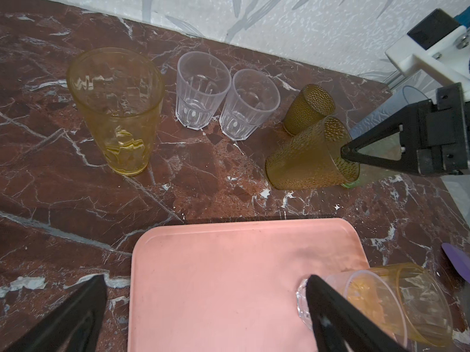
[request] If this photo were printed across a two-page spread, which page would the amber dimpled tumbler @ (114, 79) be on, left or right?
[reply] left
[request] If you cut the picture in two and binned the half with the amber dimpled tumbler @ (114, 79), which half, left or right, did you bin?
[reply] left
